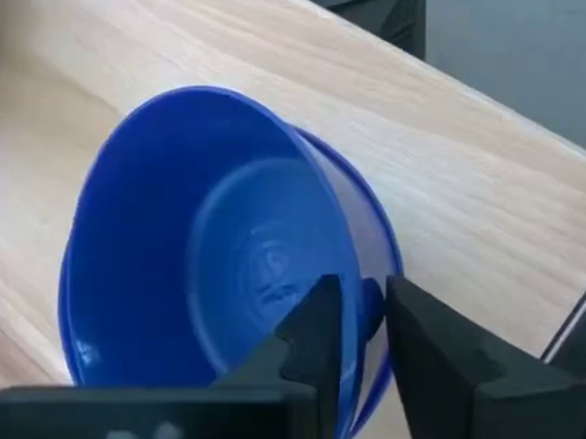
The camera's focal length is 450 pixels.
- Where along the depth axis is the glossy blue mini bowl seen at column 209, row 266, counting from the camera? Report lengths in inches.
- approximately 6.0 inches
- left/right distance from the fingertips to the glossy blue mini bowl seen at column 209, row 266
Report lengths in inches.
- 1.9 inches to the left
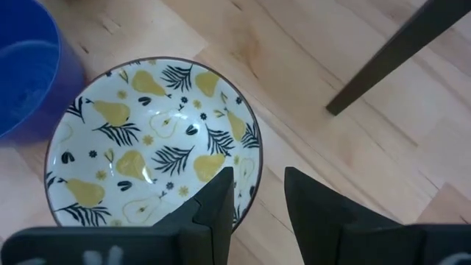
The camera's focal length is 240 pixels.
- Where along the depth axis is the patterned bowl seen at column 148, row 140, counting from the camera? Report lengths in inches.
- approximately 6.7 inches
- left/right distance from the fingertips to the patterned bowl seen at column 148, row 140
Report lengths in inches.
- 2.9 inches to the left
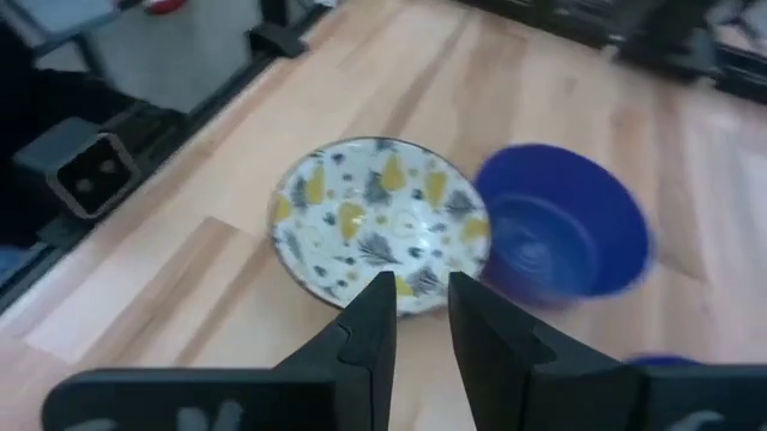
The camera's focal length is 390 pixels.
- Where along the depth axis is the patterned bowl seen at column 378, row 228, counting from the camera? Report lengths in inches.
- approximately 10.3 inches
- left/right distance from the fingertips to the patterned bowl seen at column 378, row 228
Report lengths in inches.
- 0.6 inches to the left
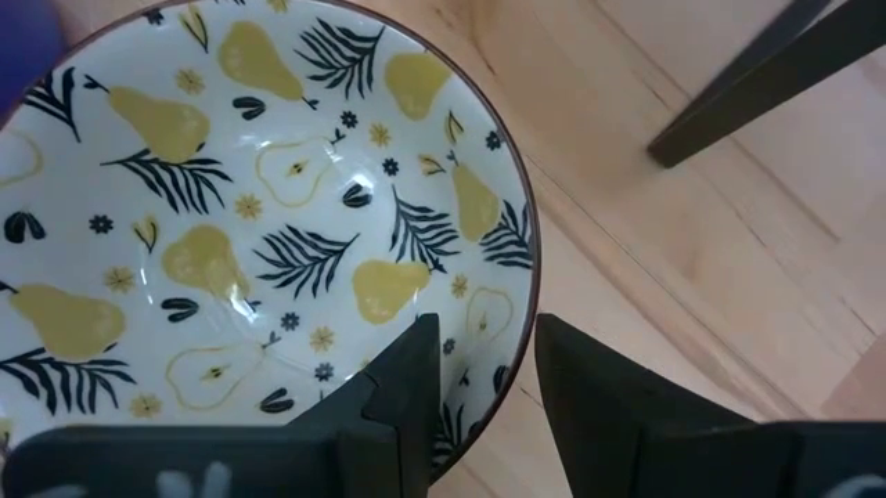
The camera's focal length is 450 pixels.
- Where along the depth axis is the pear-patterned bowl seen at column 251, row 223, counting from the camera? Report lengths in inches.
- approximately 5.2 inches
- left/right distance from the fingertips to the pear-patterned bowl seen at column 251, row 223
Report lengths in inches.
- 2.7 inches to the left
